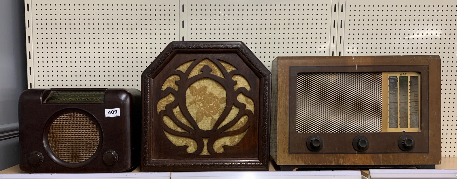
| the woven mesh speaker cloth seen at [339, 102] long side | 214 millimetres |
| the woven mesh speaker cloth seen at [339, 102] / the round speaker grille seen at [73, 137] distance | 661 millimetres |
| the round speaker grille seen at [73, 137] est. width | 125 millimetres |
